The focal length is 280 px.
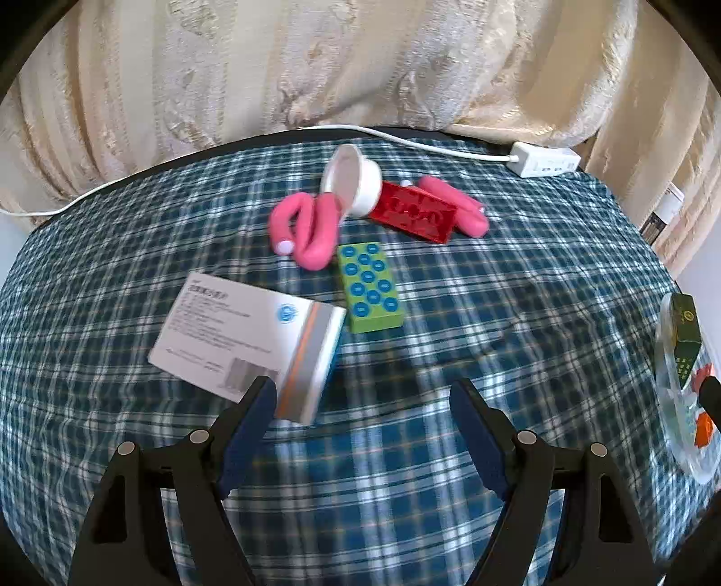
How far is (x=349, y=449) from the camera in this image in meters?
0.125

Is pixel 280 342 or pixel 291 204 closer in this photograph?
pixel 280 342

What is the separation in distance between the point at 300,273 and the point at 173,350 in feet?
0.324

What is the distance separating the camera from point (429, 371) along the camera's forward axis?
5.95 inches

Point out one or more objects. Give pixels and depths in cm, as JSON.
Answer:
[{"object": "red brick", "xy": [415, 212], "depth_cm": 19.9}, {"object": "white cap", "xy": [352, 185], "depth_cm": 18.7}, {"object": "green studded brick", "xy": [370, 286], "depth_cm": 16.5}]

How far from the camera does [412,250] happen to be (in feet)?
0.674

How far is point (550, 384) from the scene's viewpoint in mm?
146

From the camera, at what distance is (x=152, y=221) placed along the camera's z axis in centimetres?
22.2

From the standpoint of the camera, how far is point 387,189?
0.199 m

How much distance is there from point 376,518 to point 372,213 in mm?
203

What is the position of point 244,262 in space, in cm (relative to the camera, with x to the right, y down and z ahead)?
(-8.7, -3.2, 19.2)

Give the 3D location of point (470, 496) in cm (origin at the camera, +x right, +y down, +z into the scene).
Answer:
(5.6, 9.9, 11.1)

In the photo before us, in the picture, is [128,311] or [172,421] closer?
[172,421]

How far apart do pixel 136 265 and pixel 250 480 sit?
8.18 inches

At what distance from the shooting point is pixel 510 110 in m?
0.295

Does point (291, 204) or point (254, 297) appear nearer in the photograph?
point (254, 297)

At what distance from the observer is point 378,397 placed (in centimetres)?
14.2

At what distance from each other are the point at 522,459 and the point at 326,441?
0.309 ft
